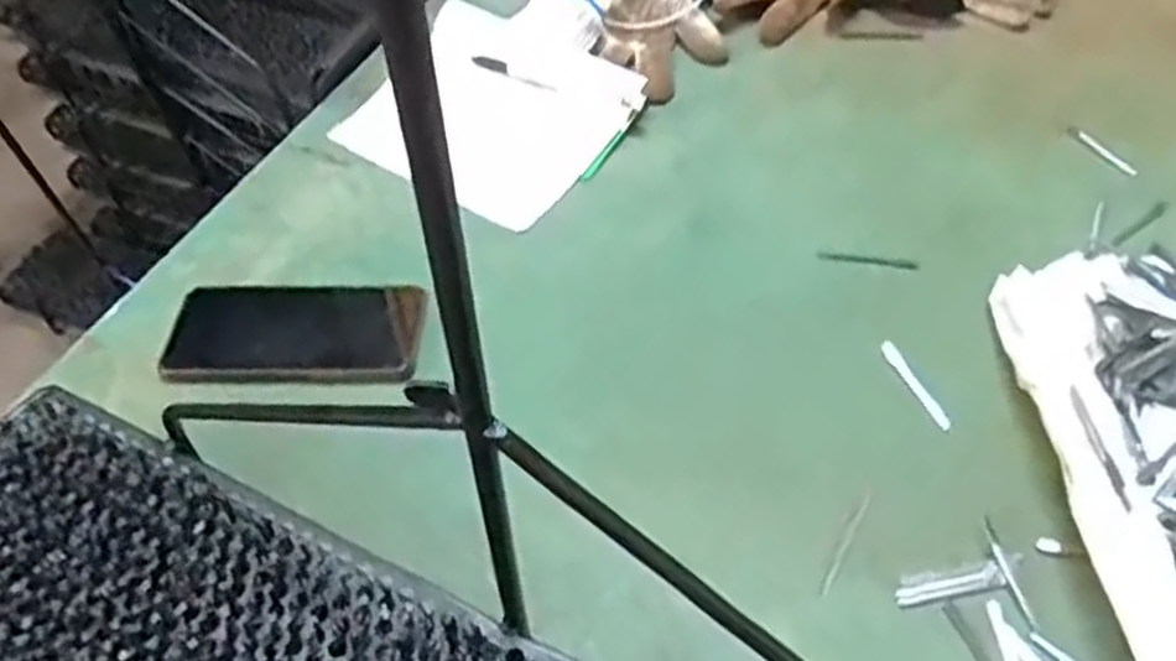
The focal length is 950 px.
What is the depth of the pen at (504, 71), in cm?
77.1
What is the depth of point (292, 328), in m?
0.622
